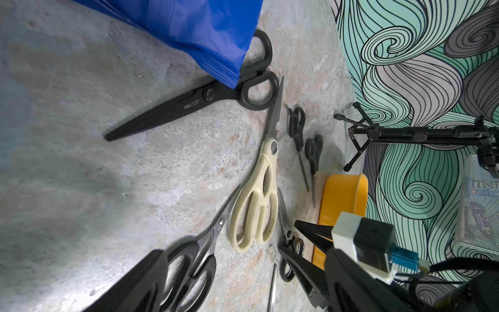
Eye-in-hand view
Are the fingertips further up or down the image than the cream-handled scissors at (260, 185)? Down
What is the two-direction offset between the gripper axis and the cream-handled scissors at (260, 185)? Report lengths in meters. Right: 0.016 meters, then down: 0.026 meters
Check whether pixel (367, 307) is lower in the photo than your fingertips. Yes
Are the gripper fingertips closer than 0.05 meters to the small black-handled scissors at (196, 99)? No
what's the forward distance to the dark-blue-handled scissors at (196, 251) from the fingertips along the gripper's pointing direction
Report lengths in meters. 0.037 meters
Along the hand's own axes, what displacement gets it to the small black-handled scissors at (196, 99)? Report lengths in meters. Left: 0.038 meters, then up: 0.066 meters, then forward: 0.077 meters
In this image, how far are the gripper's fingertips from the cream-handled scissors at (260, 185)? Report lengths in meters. 0.106 meters
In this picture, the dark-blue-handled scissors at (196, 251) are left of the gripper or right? Left
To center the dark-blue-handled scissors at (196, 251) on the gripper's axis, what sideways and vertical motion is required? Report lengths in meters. Left: 0.042 meters, then down: 0.044 meters
